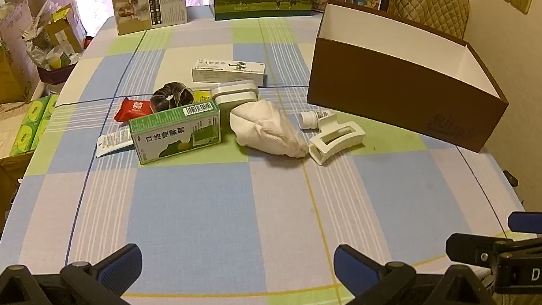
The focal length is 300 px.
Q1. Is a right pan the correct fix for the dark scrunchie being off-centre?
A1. no

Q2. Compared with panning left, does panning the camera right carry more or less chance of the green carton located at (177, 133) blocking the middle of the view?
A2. less

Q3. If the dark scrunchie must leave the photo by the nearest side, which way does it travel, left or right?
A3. left

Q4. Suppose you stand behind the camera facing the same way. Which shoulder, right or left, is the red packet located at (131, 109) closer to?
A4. left

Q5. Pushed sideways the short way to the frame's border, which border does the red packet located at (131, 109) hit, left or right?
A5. left

